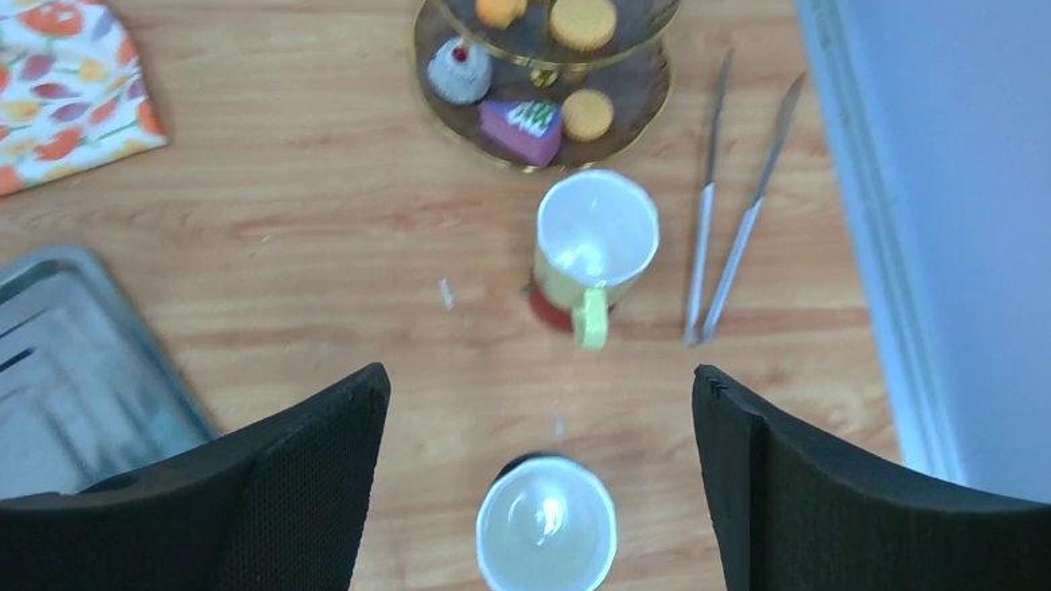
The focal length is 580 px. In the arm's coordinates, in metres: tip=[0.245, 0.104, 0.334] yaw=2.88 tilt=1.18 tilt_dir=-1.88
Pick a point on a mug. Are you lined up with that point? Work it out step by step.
Mug: at (596, 224)
Spot straight below the gripper: (515, 455)
Offset right in the image ≈ 0.050 m
Offset up in the image ≈ 0.152 m
Image right, in the arm's axes = (cos(yaw), sin(yaw)) = (cos(2.88), sin(2.88)) = (-0.966, 0.259)
Image up, in the arm's axes = (-sin(yaw), cos(yaw)) = (-0.259, -0.966)
Move = offset right × image right + offset up × image up = 0.050 × (-0.966, 0.259) + 0.152 × (-0.259, -0.966) = (-0.088, -0.134) m
Goal = tip + move = (0.245, 0.104) + (-0.088, -0.134) = (0.157, -0.030) m
Distance to move = √((-0.088)² + (-0.134)²) = 0.160 m
Lined up (within 0.02 m)? 0.160 ≥ 0.02, so no
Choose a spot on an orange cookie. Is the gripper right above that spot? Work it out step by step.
Orange cookie: at (584, 12)
Spot straight below the gripper: (515, 455)
Offset right in the image ≈ 0.038 m
Offset up in the image ≈ 0.309 m
Image right, in the arm's axes = (cos(yaw), sin(yaw)) = (cos(2.88), sin(2.88)) = (-0.966, 0.259)
Image up, in the arm's axes = (-sin(yaw), cos(yaw)) = (-0.259, -0.966)
Move = offset right × image right + offset up × image up = 0.038 × (-0.966, 0.259) + 0.309 × (-0.259, -0.966) = (-0.117, -0.289) m
Goal = tip + move = (0.245, 0.104) + (-0.117, -0.289) = (0.128, -0.185) m
Distance to move = √((-0.117)² + (-0.289)²) = 0.312 m
Lined up (within 0.02 m)? 0.312 ≥ 0.02, so no
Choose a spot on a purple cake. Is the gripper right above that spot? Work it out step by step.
Purple cake: at (521, 125)
Spot straight below the gripper: (515, 455)
Offset right in the image ≈ -0.004 m
Offset up in the image ≈ 0.266 m
Image right, in the arm's axes = (cos(yaw), sin(yaw)) = (cos(2.88), sin(2.88)) = (-0.966, 0.259)
Image up, in the arm's axes = (-sin(yaw), cos(yaw)) = (-0.259, -0.966)
Move = offset right × image right + offset up × image up = -0.004 × (-0.966, 0.259) + 0.266 × (-0.259, -0.966) = (-0.065, -0.258) m
Goal = tip + move = (0.245, 0.104) + (-0.065, -0.258) = (0.180, -0.154) m
Distance to move = √((-0.065)² + (-0.258)²) = 0.266 m
Lined up (within 0.02 m)? 0.266 ≥ 0.02, so no
